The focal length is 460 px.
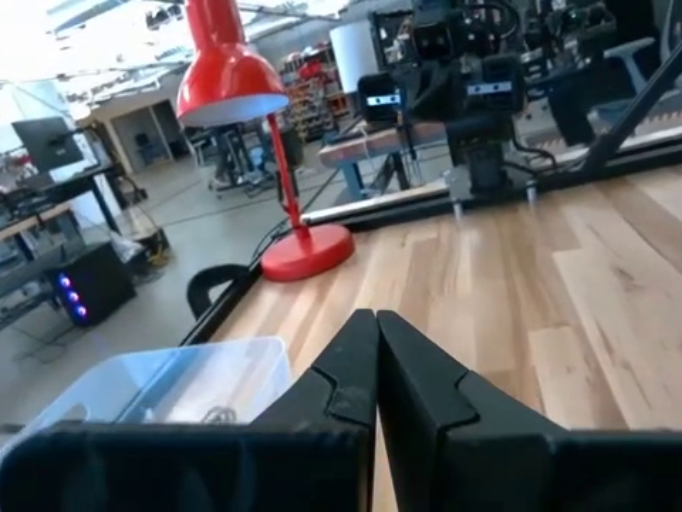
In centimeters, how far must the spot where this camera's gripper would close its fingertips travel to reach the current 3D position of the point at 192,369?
32.3

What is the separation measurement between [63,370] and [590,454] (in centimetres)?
339.2

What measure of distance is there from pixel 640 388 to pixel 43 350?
149.71 inches

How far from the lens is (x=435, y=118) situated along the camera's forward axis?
51.5 cm

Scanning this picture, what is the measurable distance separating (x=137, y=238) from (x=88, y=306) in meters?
1.122

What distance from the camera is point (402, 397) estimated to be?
7.7 cm

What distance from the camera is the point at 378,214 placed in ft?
2.622

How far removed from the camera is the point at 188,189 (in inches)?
222.81

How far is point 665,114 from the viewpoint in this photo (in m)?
0.737

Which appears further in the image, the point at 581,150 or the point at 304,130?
the point at 304,130

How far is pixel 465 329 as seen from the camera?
1.435 ft

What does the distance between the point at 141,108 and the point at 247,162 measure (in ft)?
4.435

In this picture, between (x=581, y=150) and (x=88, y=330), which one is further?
(x=88, y=330)

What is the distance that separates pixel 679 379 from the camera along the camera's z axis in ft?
1.016

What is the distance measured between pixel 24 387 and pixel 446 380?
11.169 feet

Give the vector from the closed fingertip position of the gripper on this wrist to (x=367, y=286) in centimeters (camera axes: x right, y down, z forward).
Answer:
(2.4, 1.9, 47.9)

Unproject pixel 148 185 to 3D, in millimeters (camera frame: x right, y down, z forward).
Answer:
(-2236, -816, 5317)

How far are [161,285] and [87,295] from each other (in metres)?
0.595

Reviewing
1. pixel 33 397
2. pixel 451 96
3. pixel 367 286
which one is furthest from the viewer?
pixel 33 397

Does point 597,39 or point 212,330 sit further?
point 597,39

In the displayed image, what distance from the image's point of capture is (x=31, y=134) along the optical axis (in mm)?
3609

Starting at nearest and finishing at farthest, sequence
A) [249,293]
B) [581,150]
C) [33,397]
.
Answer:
[249,293] → [581,150] → [33,397]

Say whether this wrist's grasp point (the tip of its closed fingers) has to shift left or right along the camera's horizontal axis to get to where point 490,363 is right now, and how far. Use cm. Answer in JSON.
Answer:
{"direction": "right", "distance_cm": 11.5}

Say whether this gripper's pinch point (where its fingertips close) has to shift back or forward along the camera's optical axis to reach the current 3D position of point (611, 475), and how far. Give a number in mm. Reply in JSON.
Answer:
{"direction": "back", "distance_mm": 74}

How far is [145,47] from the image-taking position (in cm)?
503.7

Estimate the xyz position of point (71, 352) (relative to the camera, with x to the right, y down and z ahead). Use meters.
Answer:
(-1.829, 0.652, 3.080)

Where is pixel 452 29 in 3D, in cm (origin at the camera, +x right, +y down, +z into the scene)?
(12.4, -25.2, 51.2)
